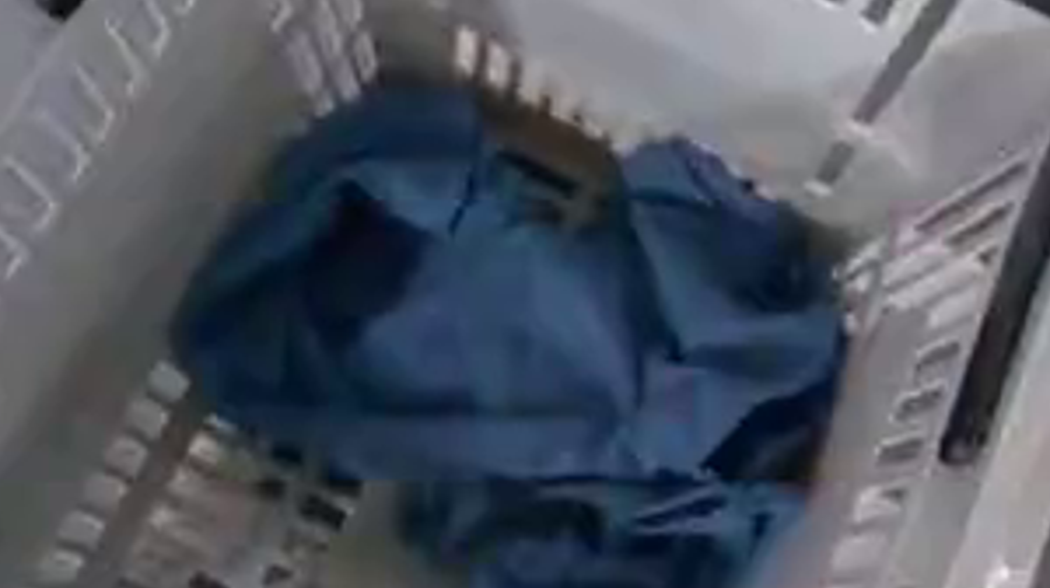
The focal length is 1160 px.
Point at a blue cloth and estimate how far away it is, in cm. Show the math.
Pixel: (509, 358)
Opposite edges: (403, 518), (676, 141)
Apparent size = √((676 − 403)² + (518 − 141)²) = 465 px
Actual size ≈ 19.7 cm
Depth = focal length × actual size / apparent size = 1160 × 19.7 / 465 = 49.1 cm
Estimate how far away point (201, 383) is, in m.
0.471
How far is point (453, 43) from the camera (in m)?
0.513
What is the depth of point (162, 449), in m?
0.484
